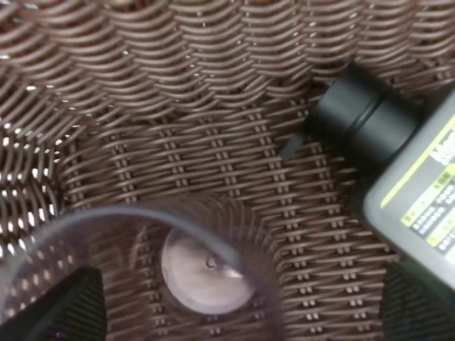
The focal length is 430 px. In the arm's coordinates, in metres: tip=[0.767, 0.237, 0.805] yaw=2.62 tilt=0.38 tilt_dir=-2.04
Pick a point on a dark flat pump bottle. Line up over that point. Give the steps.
Dark flat pump bottle: at (415, 192)
Where the gripper would land: (241, 235)
Gap right in the picture ~ 0.058 m
Gap up in the picture ~ 0.023 m
Picture right, in the arm's axes = (cos(yaw), sin(yaw)) = (cos(2.62), sin(2.62)) = (-0.867, 0.498)
Picture up, in the arm's axes = (-sin(yaw), cos(yaw)) = (-0.498, -0.867)
Move = gap right * picture right + gap up * picture up = 0.058 * (-0.867, 0.498) + 0.023 * (-0.498, -0.867) = (-0.062, 0.009) m
Goal = tip + move = (0.767, 0.237) + (-0.062, 0.009) = (0.705, 0.246) m
Distance to move = sqrt((-0.062)**2 + 0.009**2) = 0.063 m
Already lined up (within 0.02 m)? 0.063 >= 0.02, so no
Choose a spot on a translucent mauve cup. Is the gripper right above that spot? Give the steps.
Translucent mauve cup: at (206, 268)
Where the gripper would land: (241, 235)
Gap right in the picture ~ -0.017 m
Gap up in the picture ~ -0.015 m
Picture right, in the arm's axes = (cos(yaw), sin(yaw)) = (cos(2.62), sin(2.62)) = (-0.867, 0.498)
Picture up, in the arm's axes = (-sin(yaw), cos(yaw)) = (-0.498, -0.867)
Move = gap right * picture right + gap up * picture up = -0.017 * (-0.867, 0.498) + (-0.015) * (-0.498, -0.867) = (0.022, 0.005) m
Goal = tip + move = (0.767, 0.237) + (0.022, 0.005) = (0.789, 0.242) m
Distance to move = sqrt(0.022**2 + 0.005**2) = 0.023 m
Lined up (within 0.02 m)? 0.023 >= 0.02, so no
